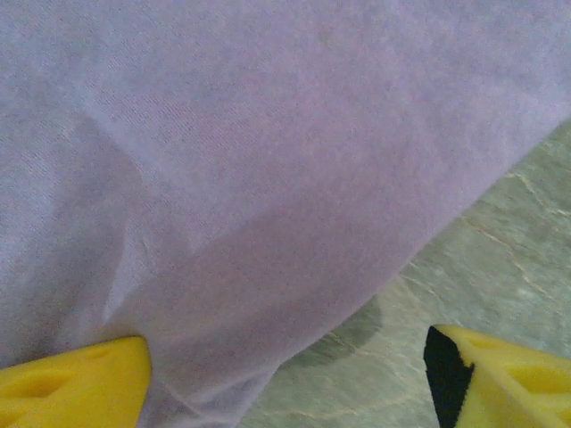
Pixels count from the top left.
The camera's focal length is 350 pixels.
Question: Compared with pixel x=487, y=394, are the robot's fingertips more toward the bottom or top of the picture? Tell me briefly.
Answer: The robot's fingertips are nearer the top of the picture than pixel x=487, y=394.

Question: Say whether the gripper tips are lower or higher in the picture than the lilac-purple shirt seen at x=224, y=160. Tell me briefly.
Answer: In the picture, the gripper tips appear lower than the lilac-purple shirt seen at x=224, y=160.

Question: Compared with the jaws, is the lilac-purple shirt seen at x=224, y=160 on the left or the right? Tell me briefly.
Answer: Going by the photo, left.

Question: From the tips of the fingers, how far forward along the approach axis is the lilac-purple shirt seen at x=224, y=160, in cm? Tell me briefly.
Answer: About 2.7 cm along the axis.

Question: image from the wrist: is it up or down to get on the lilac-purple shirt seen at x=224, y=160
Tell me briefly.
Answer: Camera frame says up.

